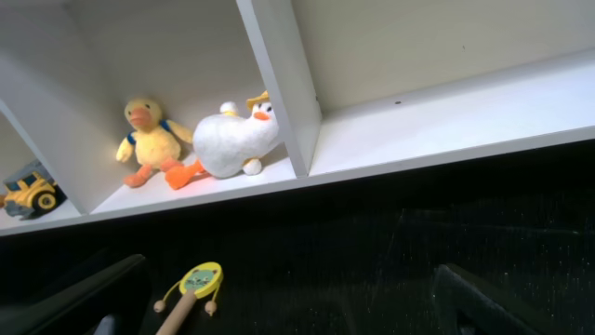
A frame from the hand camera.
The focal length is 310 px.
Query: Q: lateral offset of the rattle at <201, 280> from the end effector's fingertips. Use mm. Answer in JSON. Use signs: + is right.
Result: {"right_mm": -110}
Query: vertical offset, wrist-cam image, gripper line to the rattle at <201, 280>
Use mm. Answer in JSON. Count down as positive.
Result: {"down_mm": 199}
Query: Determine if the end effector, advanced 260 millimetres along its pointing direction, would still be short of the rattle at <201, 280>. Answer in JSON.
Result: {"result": false}
